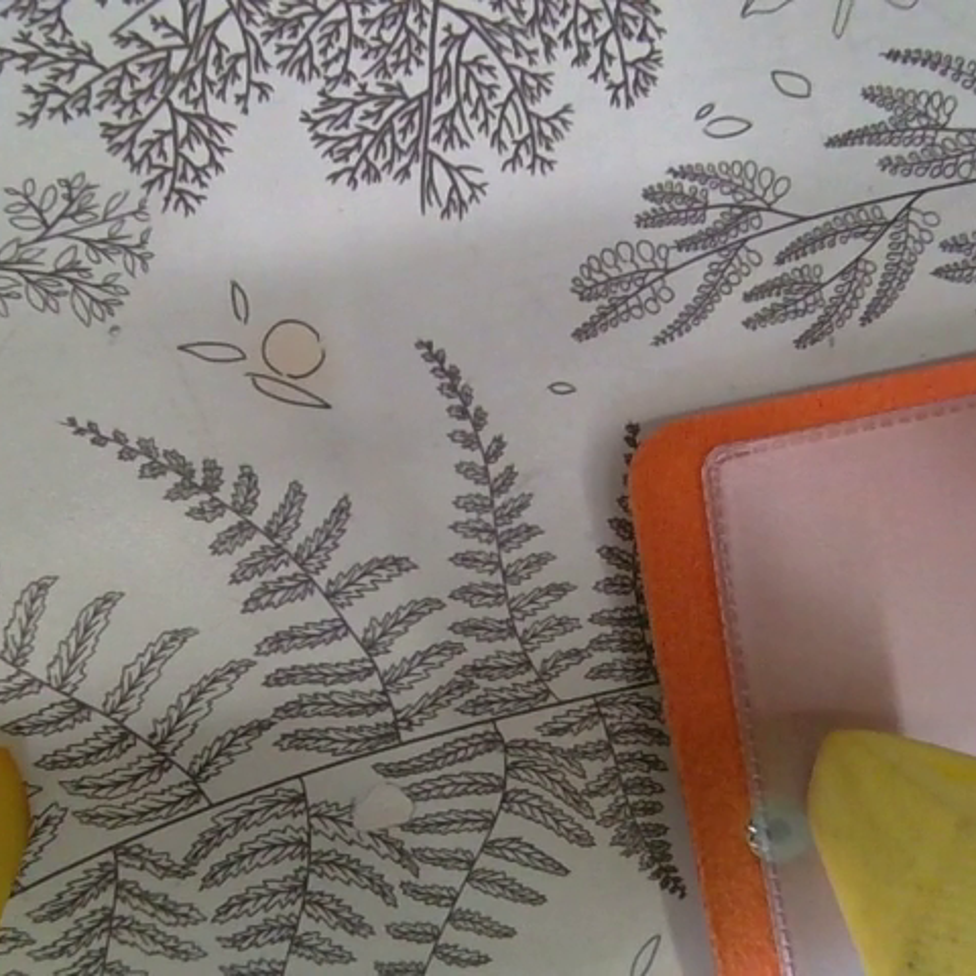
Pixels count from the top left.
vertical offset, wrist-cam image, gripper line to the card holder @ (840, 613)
Up by 0.5 inches

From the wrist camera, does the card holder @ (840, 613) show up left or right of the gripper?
Right

